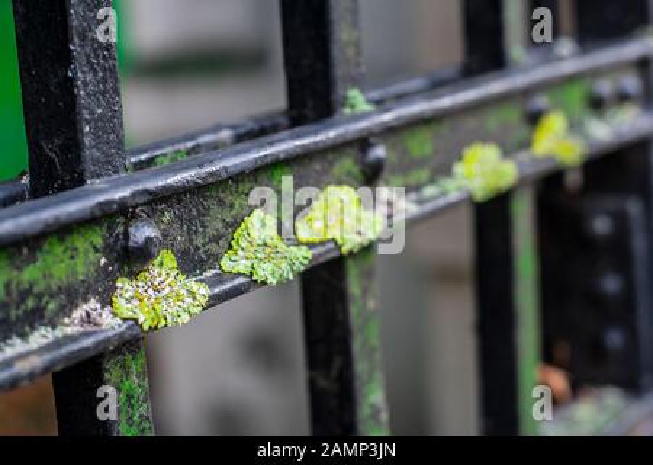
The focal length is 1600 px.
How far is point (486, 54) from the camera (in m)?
0.63
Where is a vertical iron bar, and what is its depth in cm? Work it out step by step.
Location: (105, 395)
Opposite edges: (57, 417), (145, 377)
Size in pixels = sqrt((145 - 57)**2 + (417 - 377)**2) = 97 px
Physical size ~ 2.8 cm
Distance from the camera = focal length * physical size / size in pixels = 1600 * 2.8 / 97 = 46.2 cm
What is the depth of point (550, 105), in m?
0.65
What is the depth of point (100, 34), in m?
0.44
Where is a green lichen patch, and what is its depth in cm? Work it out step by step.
Location: (160, 295)
Opposite edges: (112, 301), (208, 289)
Size in pixels = sqrt((208 - 112)**2 + (301 - 289)**2) = 97 px
Physical size ~ 2.7 cm
Distance from the camera = focal length * physical size / size in pixels = 1600 * 2.7 / 97 = 44.5 cm
